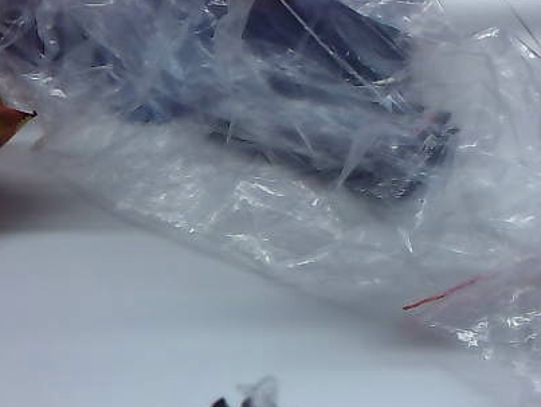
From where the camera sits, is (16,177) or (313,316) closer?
(313,316)

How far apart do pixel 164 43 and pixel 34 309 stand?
0.542 ft

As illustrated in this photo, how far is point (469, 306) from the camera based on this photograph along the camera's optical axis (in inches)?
11.85

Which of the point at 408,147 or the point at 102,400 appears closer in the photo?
the point at 102,400

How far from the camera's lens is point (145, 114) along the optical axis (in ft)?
1.35

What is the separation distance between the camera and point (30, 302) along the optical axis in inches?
12.94

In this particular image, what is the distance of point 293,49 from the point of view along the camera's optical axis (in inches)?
13.47

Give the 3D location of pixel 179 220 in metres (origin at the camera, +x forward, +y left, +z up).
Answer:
(0.375, 0.055, -0.010)

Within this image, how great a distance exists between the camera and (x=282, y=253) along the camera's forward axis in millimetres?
344

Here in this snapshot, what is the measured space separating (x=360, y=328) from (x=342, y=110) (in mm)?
135

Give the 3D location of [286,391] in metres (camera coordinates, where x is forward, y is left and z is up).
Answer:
(0.272, -0.007, -0.082)

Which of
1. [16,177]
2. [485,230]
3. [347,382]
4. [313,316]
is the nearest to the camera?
[347,382]

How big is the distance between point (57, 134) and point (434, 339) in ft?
0.95

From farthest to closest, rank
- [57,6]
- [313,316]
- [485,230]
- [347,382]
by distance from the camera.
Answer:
[57,6] > [485,230] > [313,316] > [347,382]

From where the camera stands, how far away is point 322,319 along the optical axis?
0.30m

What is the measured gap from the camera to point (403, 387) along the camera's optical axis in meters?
0.27

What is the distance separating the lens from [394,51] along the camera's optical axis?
0.31 m

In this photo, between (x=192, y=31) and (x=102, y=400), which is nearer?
(x=102, y=400)

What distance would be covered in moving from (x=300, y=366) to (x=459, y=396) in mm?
70

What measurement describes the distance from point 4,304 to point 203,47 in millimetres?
181

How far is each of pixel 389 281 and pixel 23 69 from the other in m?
0.25

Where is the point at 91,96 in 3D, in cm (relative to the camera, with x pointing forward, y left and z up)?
(37.0, 10.8, 6.5)

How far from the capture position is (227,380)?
279 mm
